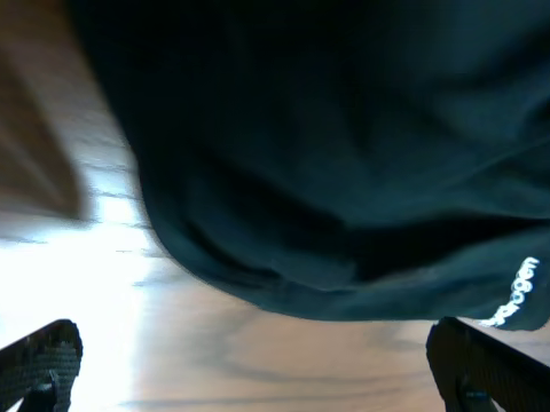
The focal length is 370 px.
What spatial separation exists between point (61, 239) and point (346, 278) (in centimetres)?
10.7

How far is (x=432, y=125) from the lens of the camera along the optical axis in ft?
0.479

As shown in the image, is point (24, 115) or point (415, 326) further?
point (415, 326)

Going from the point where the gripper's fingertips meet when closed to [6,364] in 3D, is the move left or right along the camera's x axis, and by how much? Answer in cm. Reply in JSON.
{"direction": "left", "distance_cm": 4.5}

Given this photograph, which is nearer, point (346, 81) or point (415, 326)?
point (346, 81)

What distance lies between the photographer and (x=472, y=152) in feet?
0.518

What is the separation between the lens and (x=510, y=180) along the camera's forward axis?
0.564ft

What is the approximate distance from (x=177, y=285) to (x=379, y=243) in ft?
0.282

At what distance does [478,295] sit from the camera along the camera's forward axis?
0.653ft

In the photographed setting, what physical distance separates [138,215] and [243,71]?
0.184 ft

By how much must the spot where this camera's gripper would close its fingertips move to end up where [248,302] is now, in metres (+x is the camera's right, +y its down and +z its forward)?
(-0.005, 0.006, 0.057)

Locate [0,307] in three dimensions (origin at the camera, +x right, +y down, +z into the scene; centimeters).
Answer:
(-8.7, 3.2, 11.2)

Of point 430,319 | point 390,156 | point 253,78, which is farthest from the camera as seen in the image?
point 430,319

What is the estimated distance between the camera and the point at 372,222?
15.6 centimetres

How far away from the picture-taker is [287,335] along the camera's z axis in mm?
170

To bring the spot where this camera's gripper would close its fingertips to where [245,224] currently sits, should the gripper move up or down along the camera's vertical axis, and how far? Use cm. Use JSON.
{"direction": "up", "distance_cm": 2.7}

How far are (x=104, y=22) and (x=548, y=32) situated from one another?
16.4cm

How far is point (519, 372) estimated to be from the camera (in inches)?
2.69

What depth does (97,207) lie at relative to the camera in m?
0.112

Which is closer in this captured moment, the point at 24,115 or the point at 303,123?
the point at 24,115

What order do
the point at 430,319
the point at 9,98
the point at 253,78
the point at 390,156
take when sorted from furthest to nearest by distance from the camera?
the point at 430,319 > the point at 390,156 > the point at 253,78 > the point at 9,98

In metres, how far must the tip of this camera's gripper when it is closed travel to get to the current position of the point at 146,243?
0.052

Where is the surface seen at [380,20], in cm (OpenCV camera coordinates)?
(3.4, -6.1, 12.3)

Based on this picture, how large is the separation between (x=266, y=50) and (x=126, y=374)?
130 mm

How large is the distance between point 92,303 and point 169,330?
0.032 metres

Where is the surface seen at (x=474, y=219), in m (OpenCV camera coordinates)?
(0.093, 0.006, 0.177)

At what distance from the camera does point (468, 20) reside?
13.4cm
